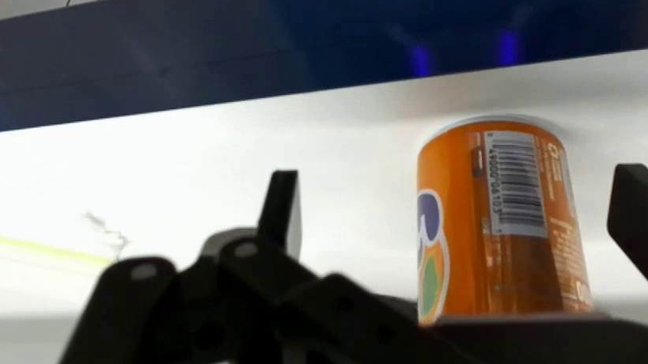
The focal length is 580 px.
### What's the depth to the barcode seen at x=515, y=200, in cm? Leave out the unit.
19.1

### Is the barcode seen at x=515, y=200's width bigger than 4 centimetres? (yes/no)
No

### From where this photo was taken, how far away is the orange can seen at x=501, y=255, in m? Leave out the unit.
0.181

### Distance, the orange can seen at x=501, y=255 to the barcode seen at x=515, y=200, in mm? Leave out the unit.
20

